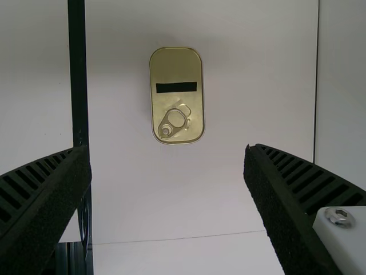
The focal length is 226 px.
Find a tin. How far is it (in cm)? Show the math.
Location: (178, 94)
Endpoints: (175, 47), (178, 144)
Apparent size = √((178 - 175)² + (144 - 47)²) = 97 px
Physical size ≈ 10.0 cm
Depth = focal length · physical size / apparent size = 226 · 10.0 / 97 = 23.3 cm
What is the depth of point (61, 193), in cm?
8.6
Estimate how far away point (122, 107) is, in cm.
27.4
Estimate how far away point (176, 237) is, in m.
0.295
